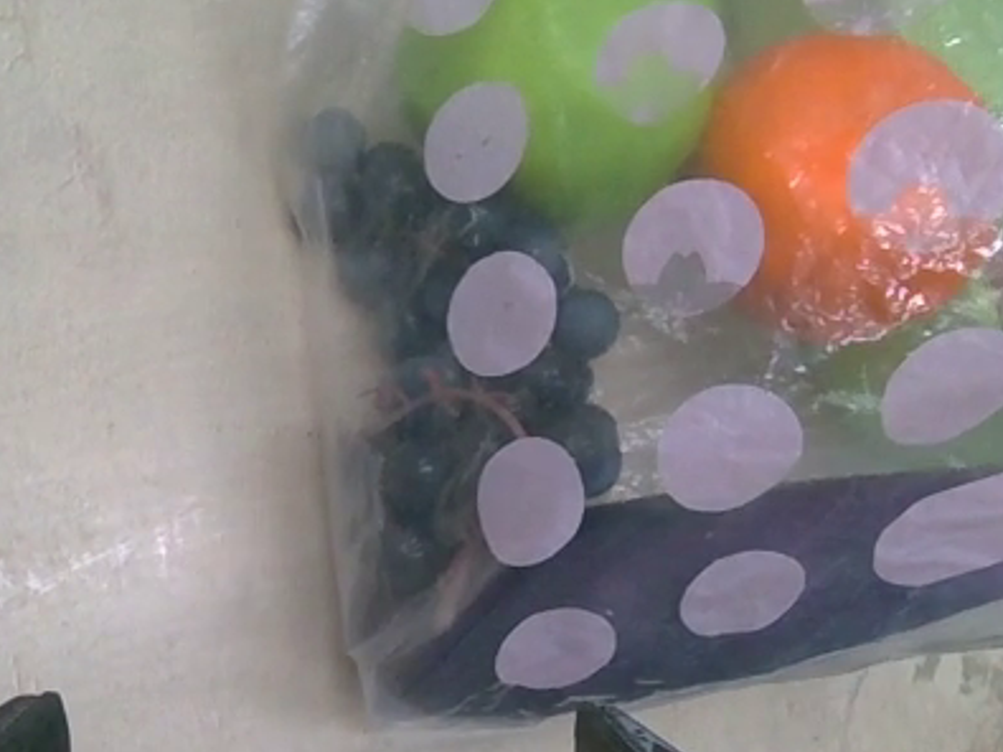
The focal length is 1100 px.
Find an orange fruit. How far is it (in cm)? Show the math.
Pixel: (862, 265)
Opposite edges: (824, 34), (871, 338)
Size in pixels = √((871 − 824)² + (338 − 34)²) = 308 px
True size ≈ 5.7 cm
Depth = focal length × true size / size in pixels = 1100 × 5.7 / 308 = 20.4 cm
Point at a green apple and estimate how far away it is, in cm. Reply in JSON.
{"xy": [615, 120], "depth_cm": 21.7}
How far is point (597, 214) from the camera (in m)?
0.220
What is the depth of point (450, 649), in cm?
23.7
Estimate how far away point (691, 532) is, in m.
0.217
